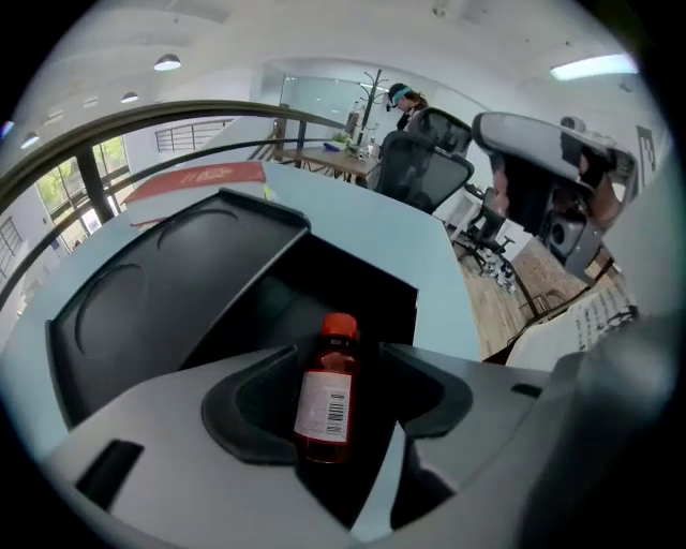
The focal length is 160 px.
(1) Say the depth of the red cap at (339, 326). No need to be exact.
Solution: 0.12 m
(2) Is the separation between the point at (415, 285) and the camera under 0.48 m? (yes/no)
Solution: Yes
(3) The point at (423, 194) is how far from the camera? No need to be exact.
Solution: 0.78 m
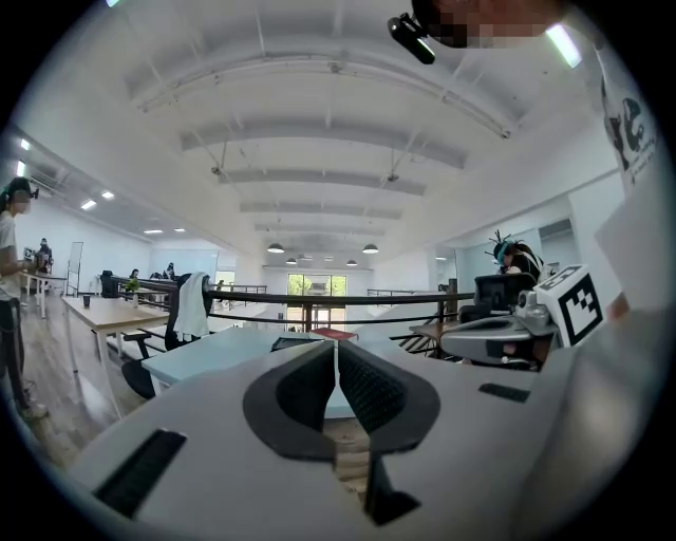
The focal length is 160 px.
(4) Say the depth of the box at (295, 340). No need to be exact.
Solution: 0.78 m
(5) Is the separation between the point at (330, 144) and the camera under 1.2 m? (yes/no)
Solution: No
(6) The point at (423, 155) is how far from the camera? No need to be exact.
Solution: 2.45 m
